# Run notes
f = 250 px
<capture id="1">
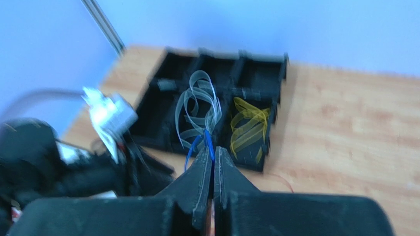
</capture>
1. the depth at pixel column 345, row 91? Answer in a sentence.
In camera coordinates, pixel column 345, row 91 has a depth of 63.9 centimeters.
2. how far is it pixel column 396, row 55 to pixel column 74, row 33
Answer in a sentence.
The straight-line distance between pixel column 396, row 55 and pixel column 74, row 33 is 93.5 centimeters.
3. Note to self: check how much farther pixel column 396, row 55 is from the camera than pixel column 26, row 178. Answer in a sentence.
From the camera, pixel column 396, row 55 is more distant than pixel column 26, row 178 by 34.0 centimeters.
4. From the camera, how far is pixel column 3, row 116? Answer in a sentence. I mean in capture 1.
Pixel column 3, row 116 lies at roughly 68.1 centimeters from the camera.
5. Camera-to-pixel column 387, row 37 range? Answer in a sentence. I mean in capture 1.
From the lens, pixel column 387, row 37 is about 56.9 centimeters away.
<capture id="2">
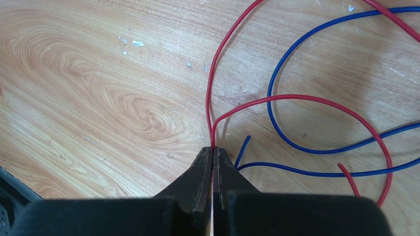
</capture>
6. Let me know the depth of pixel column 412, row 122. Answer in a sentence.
The distance between the lens and pixel column 412, row 122 is 10.3 centimeters.
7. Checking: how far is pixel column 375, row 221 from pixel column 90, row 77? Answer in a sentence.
Measured in 3D, the distance from pixel column 375, row 221 to pixel column 90, row 77 is 19.3 centimeters.
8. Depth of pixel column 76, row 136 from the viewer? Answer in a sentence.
In this image, the depth of pixel column 76, row 136 is roughly 21.5 centimeters.
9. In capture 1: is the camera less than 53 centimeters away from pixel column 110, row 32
No
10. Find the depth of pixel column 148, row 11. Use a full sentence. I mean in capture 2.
The distance from the camera to pixel column 148, row 11 comes out to 14.5 centimeters.
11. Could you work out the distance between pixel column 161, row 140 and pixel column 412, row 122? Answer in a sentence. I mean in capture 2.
From pixel column 161, row 140 to pixel column 412, row 122 it is 13.6 centimeters.
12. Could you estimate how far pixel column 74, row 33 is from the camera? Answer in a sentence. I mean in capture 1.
Along the camera's viewing axis, pixel column 74, row 33 is 82.6 centimeters out.
